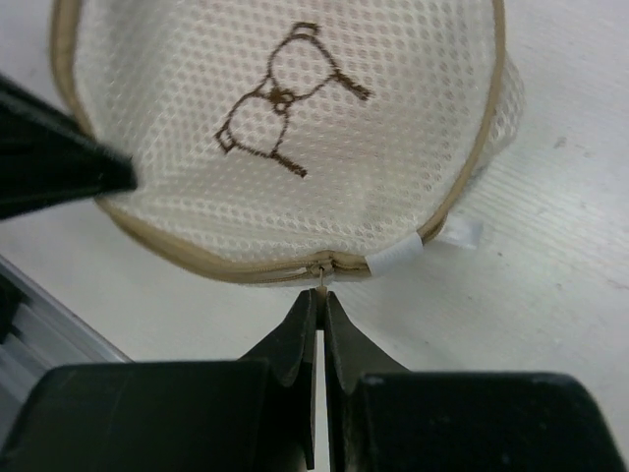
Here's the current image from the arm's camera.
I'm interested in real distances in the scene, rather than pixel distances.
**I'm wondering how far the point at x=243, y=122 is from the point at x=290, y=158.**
2.2 centimetres

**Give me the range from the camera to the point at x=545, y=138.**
20.8 centimetres

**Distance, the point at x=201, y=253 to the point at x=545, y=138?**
18.8 centimetres

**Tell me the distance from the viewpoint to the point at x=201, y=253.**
15.7 centimetres

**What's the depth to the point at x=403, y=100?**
14.0 centimetres

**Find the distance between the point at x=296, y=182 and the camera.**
15.1 centimetres

